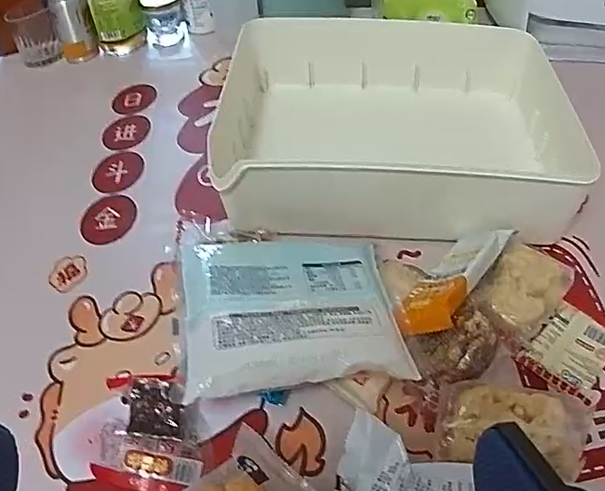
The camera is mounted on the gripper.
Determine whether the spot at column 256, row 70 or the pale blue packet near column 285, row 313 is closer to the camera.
the pale blue packet near column 285, row 313
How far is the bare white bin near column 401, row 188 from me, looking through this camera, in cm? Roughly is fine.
about 41cm
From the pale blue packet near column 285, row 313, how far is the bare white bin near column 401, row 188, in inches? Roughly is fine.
about 5in
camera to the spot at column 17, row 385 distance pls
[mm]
about 377mm
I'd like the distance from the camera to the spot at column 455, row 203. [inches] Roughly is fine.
about 16in
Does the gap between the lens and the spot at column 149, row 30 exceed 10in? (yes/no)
yes
